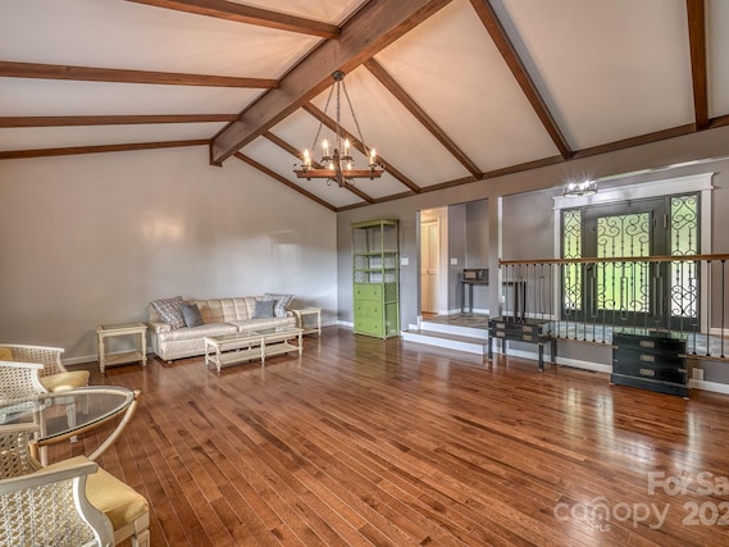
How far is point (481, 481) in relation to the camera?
233cm

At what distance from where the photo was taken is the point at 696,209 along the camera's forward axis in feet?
16.4

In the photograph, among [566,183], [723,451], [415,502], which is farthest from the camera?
[566,183]

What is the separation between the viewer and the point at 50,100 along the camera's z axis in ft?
12.0

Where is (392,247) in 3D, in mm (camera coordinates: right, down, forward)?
(585, -524, 7347)

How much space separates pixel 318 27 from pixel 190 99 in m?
2.03

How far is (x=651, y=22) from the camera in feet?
9.32

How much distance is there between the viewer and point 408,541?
6.05ft

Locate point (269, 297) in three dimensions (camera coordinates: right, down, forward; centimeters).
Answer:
(-181, 47, 693)

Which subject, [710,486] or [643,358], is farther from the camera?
[643,358]

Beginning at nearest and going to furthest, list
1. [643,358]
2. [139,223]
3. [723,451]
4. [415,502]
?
[415,502] → [723,451] → [643,358] → [139,223]

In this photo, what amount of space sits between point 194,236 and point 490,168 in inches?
202

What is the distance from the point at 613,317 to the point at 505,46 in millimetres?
4703

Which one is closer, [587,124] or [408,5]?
[408,5]

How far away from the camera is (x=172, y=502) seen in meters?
2.20

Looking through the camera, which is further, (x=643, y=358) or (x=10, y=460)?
(x=643, y=358)

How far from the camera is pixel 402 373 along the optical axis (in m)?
4.64

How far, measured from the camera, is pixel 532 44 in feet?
10.7

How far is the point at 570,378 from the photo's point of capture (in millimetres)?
4290

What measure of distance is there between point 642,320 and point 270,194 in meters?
6.98

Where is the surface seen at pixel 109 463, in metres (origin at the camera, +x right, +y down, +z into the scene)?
(-1.84, 1.37, 2.63)

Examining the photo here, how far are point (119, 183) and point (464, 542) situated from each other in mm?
6427

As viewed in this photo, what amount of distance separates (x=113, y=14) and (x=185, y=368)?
13.5 ft
